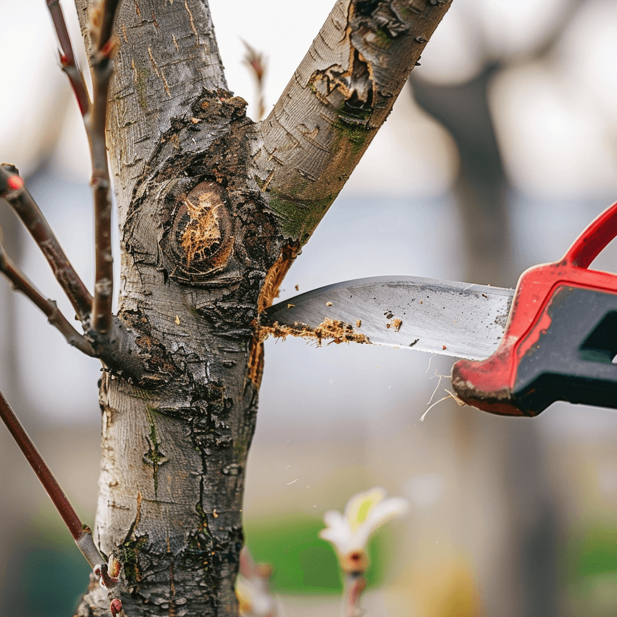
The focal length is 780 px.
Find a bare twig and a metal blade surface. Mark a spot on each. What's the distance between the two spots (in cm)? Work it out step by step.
Bare twig: pixel (257, 73), depth: about 46.6 cm
Metal blade surface: pixel (405, 313), depth: about 43.6 cm
Offset across the image: about 16.6 cm
Depth offset = 46.6 - 43.6 = 3.0 cm
Straight-line distance = sqrt(offset across the image^2 + depth offset^2) = sqrt(16.6^2 + 3.0^2) = 16.9 cm
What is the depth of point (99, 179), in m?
0.289
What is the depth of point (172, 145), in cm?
39.7
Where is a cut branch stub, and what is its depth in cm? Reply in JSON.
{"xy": [200, 234], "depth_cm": 38.3}
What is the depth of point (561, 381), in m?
0.396
